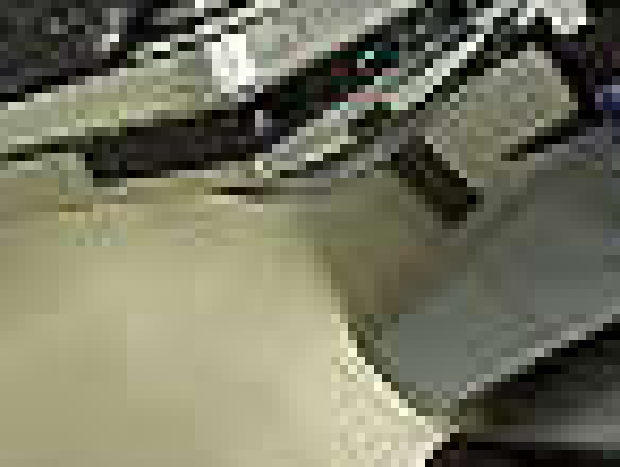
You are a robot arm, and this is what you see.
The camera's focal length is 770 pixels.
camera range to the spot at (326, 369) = 1.347 metres
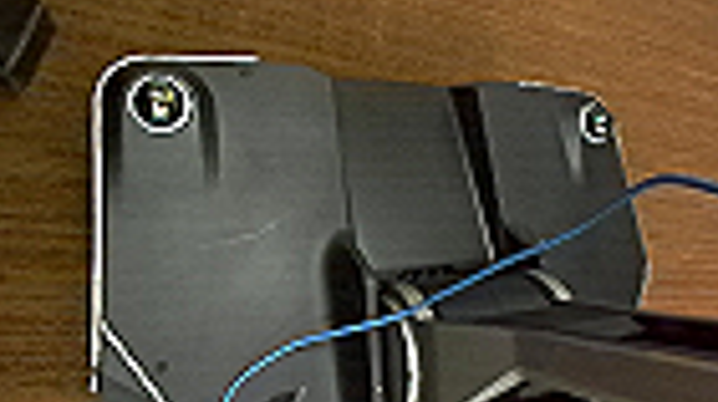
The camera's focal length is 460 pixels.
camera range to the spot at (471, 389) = 0.333 metres
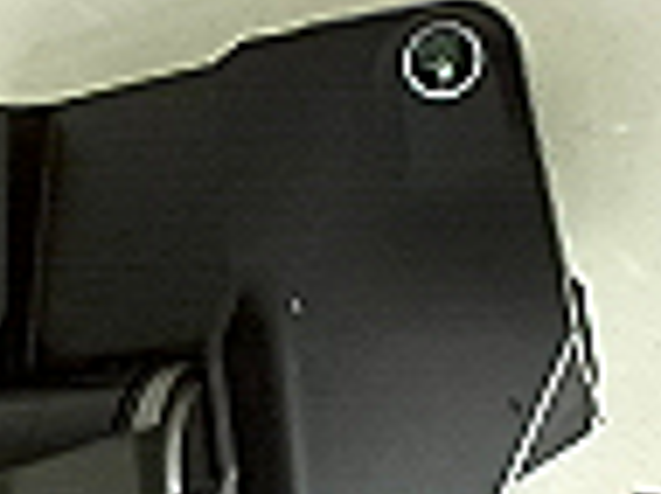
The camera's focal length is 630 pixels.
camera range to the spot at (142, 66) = 0.806 metres
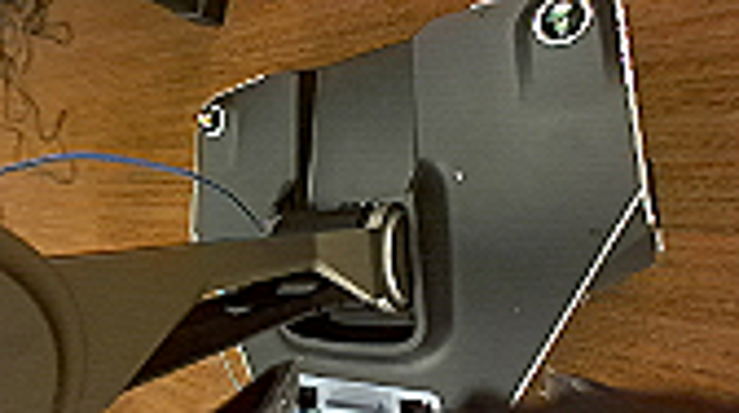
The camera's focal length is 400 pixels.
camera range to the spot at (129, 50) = 1.035 metres
